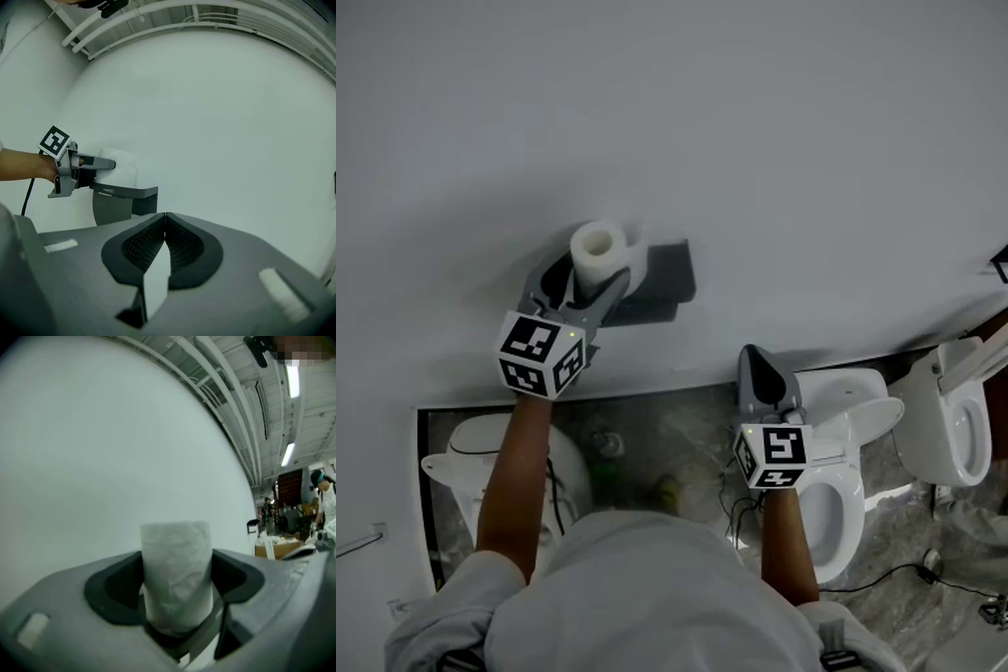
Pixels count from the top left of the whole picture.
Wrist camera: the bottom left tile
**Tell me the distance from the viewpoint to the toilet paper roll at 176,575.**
86mm

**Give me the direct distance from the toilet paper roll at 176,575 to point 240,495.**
1204mm

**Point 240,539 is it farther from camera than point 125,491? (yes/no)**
yes

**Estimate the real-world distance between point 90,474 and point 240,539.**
961mm

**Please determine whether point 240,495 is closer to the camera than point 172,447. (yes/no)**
no

